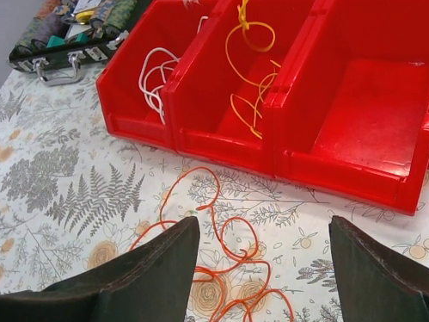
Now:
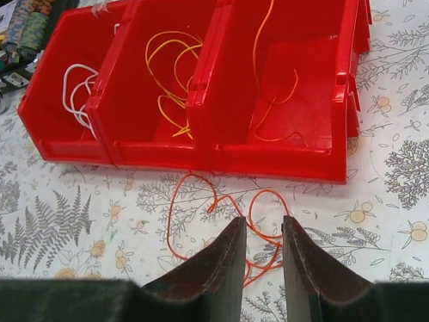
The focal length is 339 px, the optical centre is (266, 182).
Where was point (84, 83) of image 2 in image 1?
[159, 68]
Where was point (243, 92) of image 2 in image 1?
[318, 103]
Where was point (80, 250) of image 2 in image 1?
[125, 226]
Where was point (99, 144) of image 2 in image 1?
[165, 127]
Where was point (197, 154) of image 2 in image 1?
[262, 155]
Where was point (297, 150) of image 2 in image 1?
[368, 171]
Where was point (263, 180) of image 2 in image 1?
[322, 194]
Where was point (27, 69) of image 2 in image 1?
[108, 45]
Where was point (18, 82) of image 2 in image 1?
[97, 56]
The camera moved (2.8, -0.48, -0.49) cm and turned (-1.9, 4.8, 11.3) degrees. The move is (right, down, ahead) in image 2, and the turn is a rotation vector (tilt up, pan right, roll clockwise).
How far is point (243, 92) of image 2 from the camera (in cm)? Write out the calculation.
Match in image 1: (318, 103)
Lens distortion: small
Without the rotation = (318, 103) rotated by (1.9, -4.8, -11.3) degrees = (272, 86)
Parallax in x = 272 - 243 = 29 px
Pixels from centre = 272 - 266 = 6 px
Depth = (focal length * move right - pixels from centre * move ahead) / parallax = (339 * 2.8 - 6 * (-0.49)) / 29 = (949.2 - (-2.94)) / 29 = 952.14 / 29 = 32.8 cm
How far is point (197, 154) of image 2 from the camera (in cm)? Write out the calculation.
Match in image 1: (262, 155)
Lens distortion: small
Without the rotation = (262, 155) rotated by (1.9, -4.8, -11.3) degrees = (227, 148)
Parallax in x = 227 - 197 = 30 px
Pixels from centre = 227 - 266 = -39 px
Depth = (focal length * move right - pixels from centre * move ahead) / parallax = (339 * 2.8 - (-39) * (-0.49)) / 30 = (949.2 - 19.11) / 30 = 930.09 / 30 = 31.0 cm
